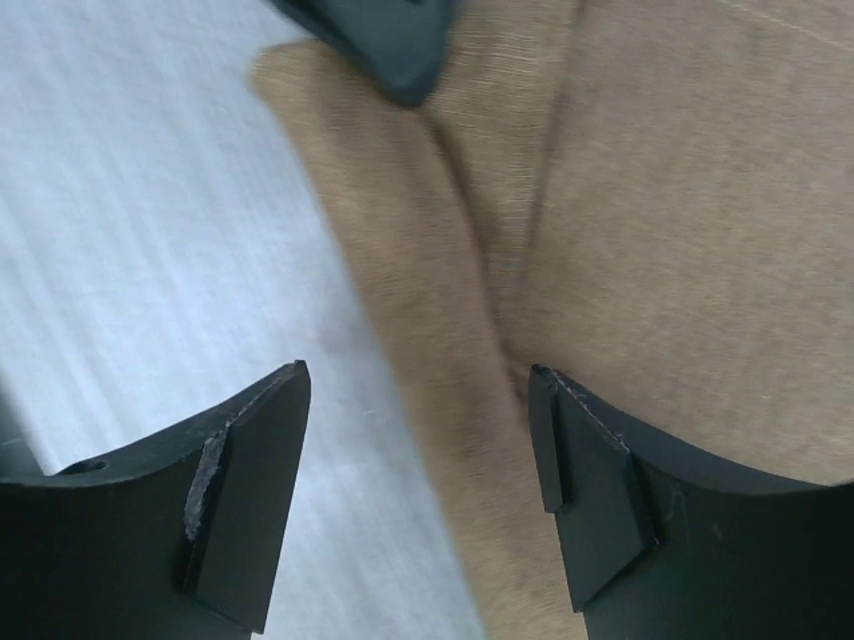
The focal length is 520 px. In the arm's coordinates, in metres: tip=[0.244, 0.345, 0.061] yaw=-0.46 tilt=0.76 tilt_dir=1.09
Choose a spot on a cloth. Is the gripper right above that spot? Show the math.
Cloth: at (611, 203)
Spot straight below the gripper: (419, 360)
Error right in the image ≈ 0.069 m
Error up in the image ≈ 0.055 m
Image right, in the arm's axes = (cos(yaw), sin(yaw)) = (cos(-0.46), sin(-0.46)) = (0.896, -0.444)
Image up, in the arm's axes = (-sin(yaw), cos(yaw)) = (0.444, 0.896)
Move = error right * image right + error up * image up = 0.069 * (0.896, -0.444) + 0.055 * (0.444, 0.896) = (0.086, 0.019) m
Goal = tip + move = (0.244, 0.345) + (0.086, 0.019) = (0.330, 0.364) m
Length of the move = sqrt(0.086^2 + 0.019^2) = 0.088 m
Lined up (within 0.02 m)? 0.088 >= 0.02, so no
